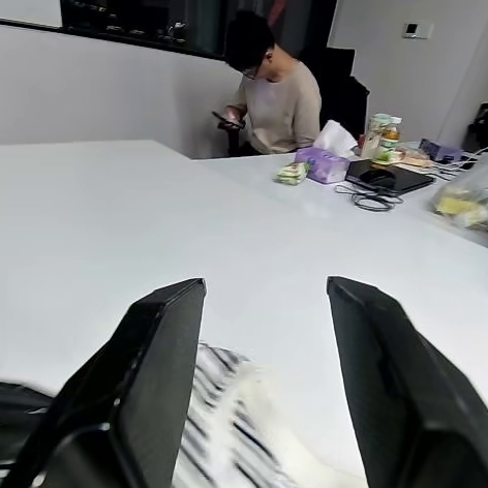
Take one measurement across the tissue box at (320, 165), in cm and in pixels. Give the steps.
Real span ~ 15.1 cm
Edges: (296, 157), (346, 174)
Span in pixels = sqrt((346 - 296)**2 + (174 - 157)**2) = 53 px
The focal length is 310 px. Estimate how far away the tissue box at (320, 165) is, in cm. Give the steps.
Depth = focal length * real span / span in pixels = 310 * 15.1 / 53 = 88.3 cm
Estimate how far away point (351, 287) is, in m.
0.085
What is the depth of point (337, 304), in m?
0.091
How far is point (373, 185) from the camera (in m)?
0.859
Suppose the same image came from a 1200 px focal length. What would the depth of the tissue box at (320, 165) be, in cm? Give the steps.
Depth = focal length * real span / span in pixels = 1200 * 15.1 / 53 = 341.9 cm
